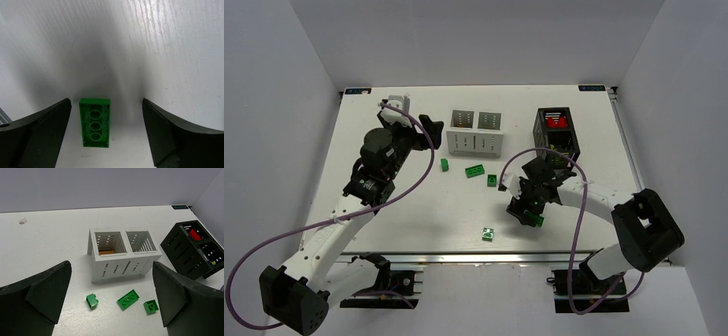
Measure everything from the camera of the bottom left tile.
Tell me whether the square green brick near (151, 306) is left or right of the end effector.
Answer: Right, I think.
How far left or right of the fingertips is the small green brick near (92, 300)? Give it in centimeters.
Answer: Best guess: 6 cm to the left.
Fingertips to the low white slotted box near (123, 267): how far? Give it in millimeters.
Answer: About 268 mm from the low white slotted box near (123, 267).
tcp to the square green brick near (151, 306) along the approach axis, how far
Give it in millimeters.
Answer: 61 mm in the pointing direction.
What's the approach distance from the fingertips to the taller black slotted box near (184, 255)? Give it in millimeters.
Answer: Around 215 mm to go.
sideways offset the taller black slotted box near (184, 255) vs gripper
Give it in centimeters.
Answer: Just about 24 cm to the right.
